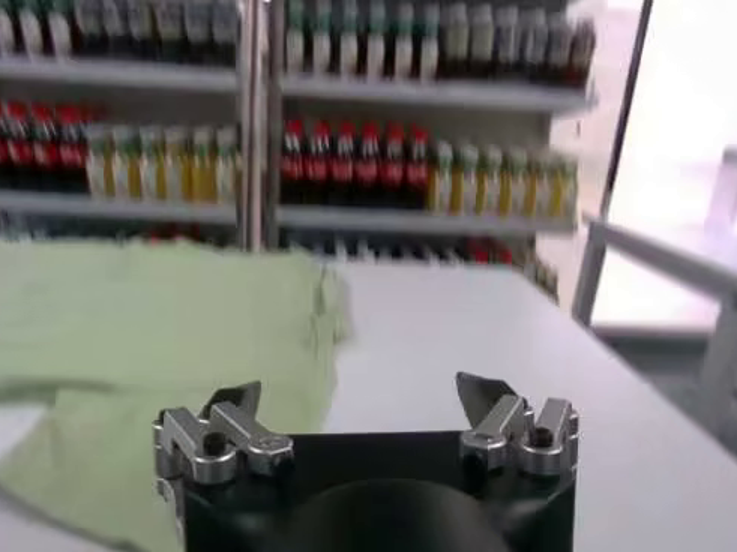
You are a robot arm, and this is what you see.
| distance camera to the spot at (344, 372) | 39 centimeters |
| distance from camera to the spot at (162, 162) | 99 centimeters |
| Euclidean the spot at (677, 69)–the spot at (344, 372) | 207 centimeters |
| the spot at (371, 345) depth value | 43 centimeters |
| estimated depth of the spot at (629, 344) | 212 centimeters |
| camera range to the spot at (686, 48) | 185 centimeters |
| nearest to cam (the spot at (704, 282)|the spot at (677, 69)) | the spot at (704, 282) |
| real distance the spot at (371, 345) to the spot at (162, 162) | 76 centimeters |
